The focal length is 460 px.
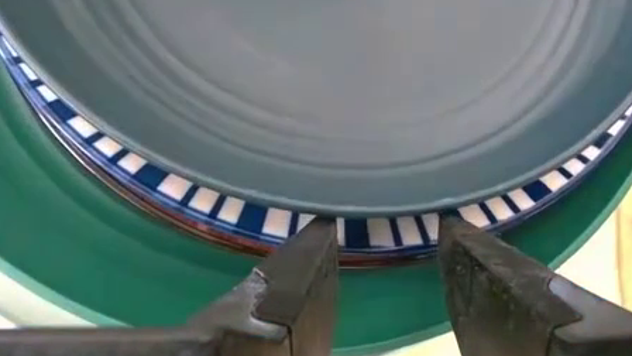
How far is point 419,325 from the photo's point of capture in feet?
0.38

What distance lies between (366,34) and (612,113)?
0.244 ft

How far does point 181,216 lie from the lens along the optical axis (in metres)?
0.12

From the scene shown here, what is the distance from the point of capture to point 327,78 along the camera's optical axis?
13.7cm

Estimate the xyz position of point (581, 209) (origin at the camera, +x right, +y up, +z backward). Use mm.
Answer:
(76, -9, -125)

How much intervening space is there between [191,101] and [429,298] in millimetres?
84

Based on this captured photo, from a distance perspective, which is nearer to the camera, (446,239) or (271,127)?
(446,239)

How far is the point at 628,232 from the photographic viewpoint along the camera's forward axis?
169 mm

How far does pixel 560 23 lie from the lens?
0.458 ft

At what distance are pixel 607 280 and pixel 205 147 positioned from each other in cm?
15.5

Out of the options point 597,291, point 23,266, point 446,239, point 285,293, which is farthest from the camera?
point 597,291

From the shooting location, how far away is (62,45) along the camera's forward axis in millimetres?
119

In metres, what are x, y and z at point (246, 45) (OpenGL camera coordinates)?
(-0.021, 0.040, -0.138)

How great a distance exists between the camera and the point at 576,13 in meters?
0.14

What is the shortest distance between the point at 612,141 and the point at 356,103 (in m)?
0.07

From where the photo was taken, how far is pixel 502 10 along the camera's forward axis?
0.472 feet

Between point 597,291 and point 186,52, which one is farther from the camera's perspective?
point 597,291

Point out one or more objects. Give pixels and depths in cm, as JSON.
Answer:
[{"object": "blue-striped white plate", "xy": [373, 230], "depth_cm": 11.4}, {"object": "larger green plate", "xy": [61, 233], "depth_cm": 12.7}]
